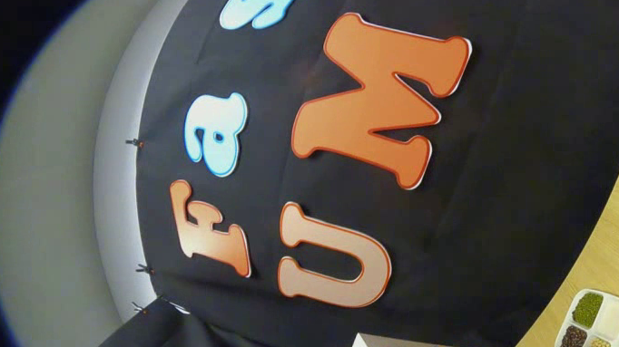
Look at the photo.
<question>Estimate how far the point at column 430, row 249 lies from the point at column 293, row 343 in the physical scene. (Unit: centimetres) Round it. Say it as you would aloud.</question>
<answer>Sixty-one centimetres.</answer>
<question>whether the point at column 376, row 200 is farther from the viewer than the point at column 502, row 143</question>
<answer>Yes.</answer>
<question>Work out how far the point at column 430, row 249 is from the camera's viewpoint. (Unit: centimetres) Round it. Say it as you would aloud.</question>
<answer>Sixty centimetres.</answer>
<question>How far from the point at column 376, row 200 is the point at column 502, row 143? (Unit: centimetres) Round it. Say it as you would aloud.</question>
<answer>Thirty-one centimetres.</answer>
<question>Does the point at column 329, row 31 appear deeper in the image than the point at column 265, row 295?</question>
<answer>No.</answer>
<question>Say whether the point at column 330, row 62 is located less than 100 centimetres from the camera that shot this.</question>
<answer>Yes.</answer>
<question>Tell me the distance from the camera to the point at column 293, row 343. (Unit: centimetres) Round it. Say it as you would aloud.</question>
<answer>Eighty-three centimetres.</answer>
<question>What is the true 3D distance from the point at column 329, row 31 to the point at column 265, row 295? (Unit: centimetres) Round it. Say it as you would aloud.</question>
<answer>Eighty-five centimetres.</answer>
